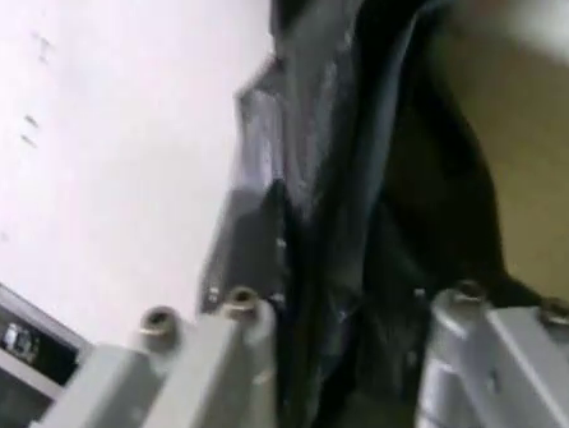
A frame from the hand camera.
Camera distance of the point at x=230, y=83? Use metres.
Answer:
0.480 m
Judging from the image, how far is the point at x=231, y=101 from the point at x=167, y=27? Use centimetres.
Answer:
9.4 cm
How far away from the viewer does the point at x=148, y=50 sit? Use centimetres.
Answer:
47.7 cm
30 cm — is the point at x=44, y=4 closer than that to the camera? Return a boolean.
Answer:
False
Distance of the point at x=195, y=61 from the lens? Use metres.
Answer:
0.474 m
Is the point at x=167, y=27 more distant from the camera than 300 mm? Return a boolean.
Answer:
True
